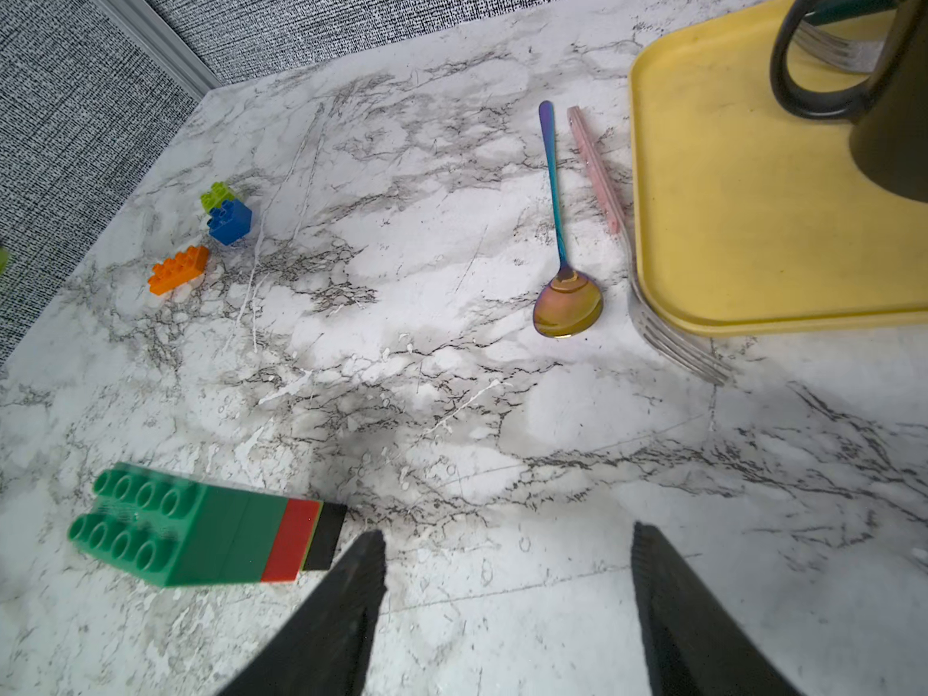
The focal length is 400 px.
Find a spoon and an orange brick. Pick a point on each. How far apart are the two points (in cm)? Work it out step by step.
Spoon: at (567, 308), depth ≈ 21.6 cm
Orange brick: at (182, 269), depth ≈ 41.1 cm
Difference in the image plane ≈ 37.1 cm
Depth difference = 41.1 - 21.6 = 19.5 cm
Distance = √(difference in the image plane² + depth difference²) = √(37.1² + 19.5²) = 41.9 cm
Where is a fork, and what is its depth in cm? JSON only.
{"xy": [681, 347], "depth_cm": 19.9}
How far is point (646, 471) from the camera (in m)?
0.184
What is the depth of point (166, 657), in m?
0.233
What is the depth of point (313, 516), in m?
0.193
